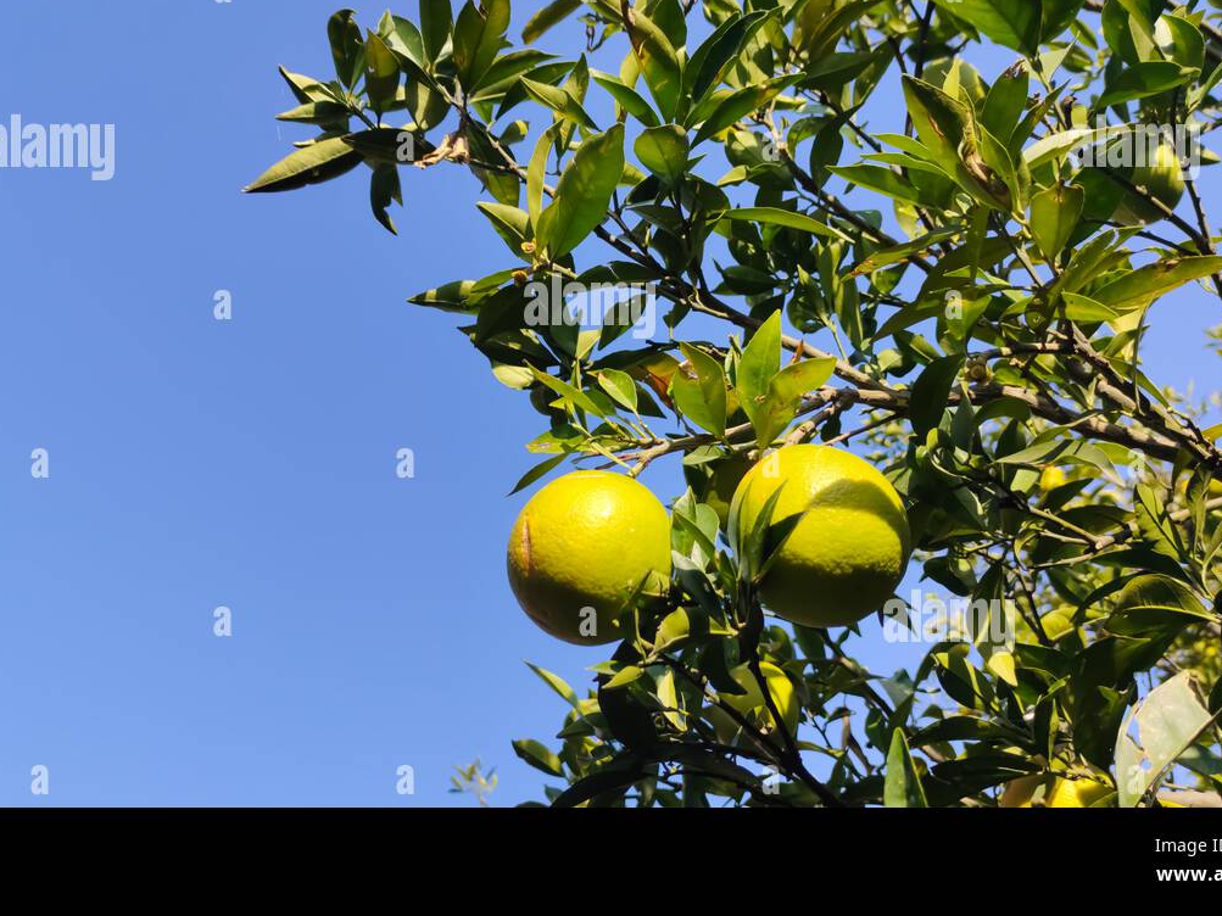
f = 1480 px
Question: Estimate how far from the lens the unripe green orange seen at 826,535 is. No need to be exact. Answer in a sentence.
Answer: The camera is 563 millimeters from the unripe green orange seen at 826,535.

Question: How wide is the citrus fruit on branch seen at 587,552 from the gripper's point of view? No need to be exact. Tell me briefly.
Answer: The citrus fruit on branch seen at 587,552: about 68 millimeters.

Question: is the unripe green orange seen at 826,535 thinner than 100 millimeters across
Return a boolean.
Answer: True

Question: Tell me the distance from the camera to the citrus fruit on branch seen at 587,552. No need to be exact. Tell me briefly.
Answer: Around 574 millimeters.

